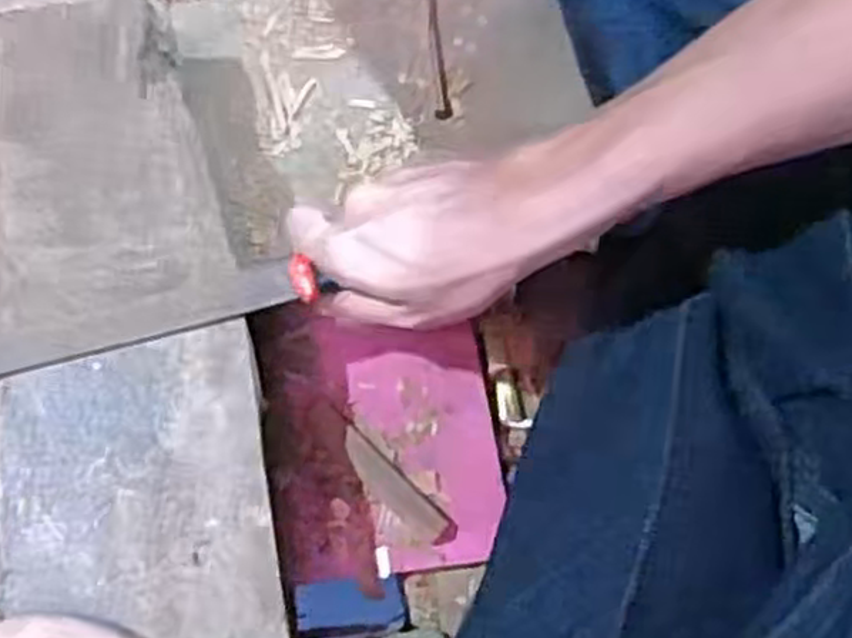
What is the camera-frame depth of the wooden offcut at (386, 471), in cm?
54.8
